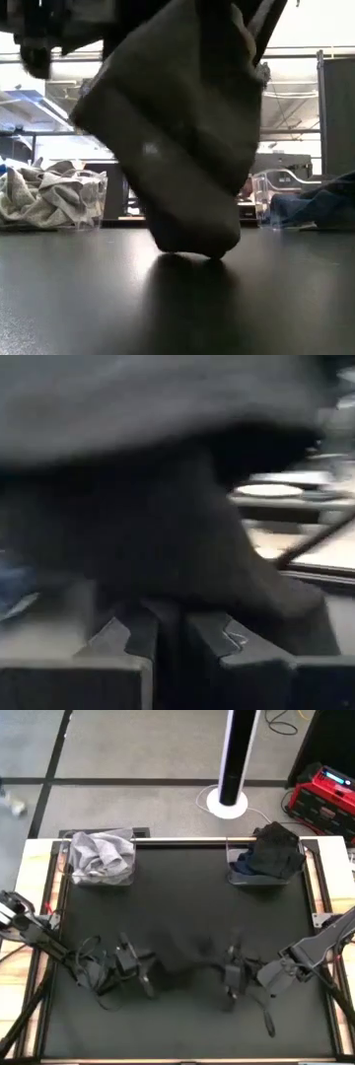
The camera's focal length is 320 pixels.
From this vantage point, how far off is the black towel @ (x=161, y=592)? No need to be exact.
9 cm

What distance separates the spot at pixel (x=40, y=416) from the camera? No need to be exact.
8 cm

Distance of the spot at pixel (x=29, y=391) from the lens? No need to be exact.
8 cm

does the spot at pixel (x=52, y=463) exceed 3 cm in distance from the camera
yep

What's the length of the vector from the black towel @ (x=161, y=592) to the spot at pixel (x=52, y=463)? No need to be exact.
5 cm

